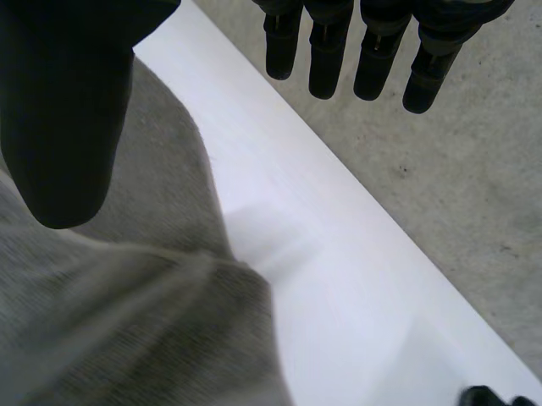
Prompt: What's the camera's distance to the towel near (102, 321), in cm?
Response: 19.9 centimetres.

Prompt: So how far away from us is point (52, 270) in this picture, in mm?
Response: 205 millimetres.

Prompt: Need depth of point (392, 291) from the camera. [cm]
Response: 44.4 centimetres.

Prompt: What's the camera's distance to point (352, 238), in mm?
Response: 474 millimetres.

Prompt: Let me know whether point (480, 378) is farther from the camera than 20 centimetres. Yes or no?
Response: Yes.

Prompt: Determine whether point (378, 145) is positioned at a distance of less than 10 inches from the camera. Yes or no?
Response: No.

